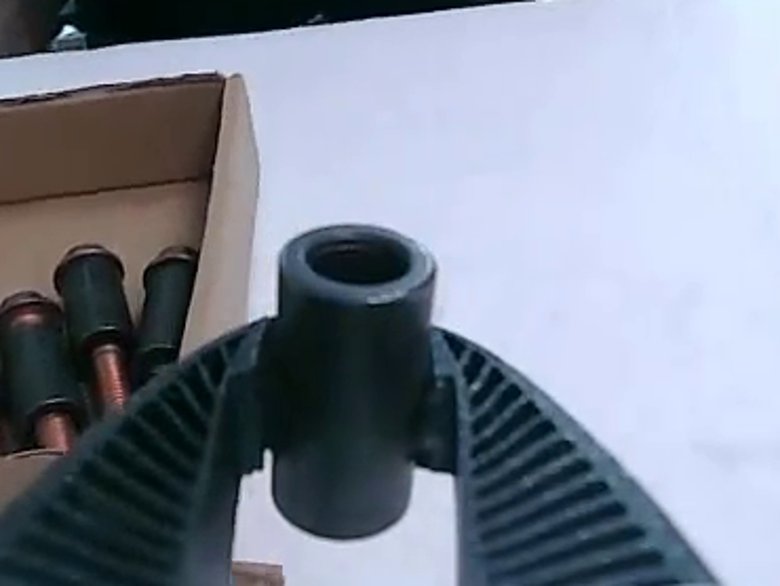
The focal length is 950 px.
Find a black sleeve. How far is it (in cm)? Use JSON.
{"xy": [353, 310], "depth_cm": 11.2}
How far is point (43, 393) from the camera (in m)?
0.242
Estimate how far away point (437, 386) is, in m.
0.121
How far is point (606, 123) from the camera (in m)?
0.343
